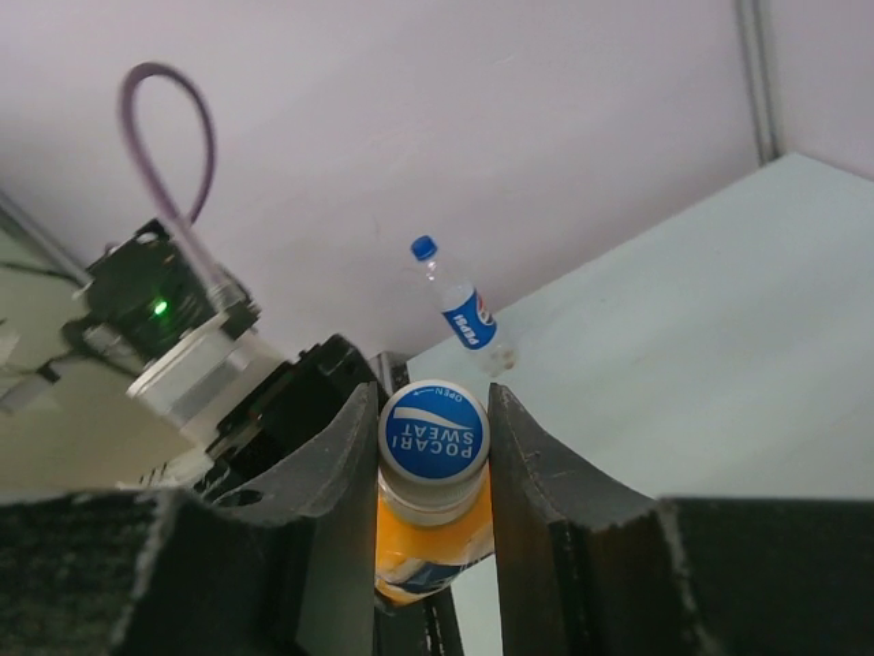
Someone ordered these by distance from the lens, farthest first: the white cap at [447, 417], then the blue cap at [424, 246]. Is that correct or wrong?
wrong
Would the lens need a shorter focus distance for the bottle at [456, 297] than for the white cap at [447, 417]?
no
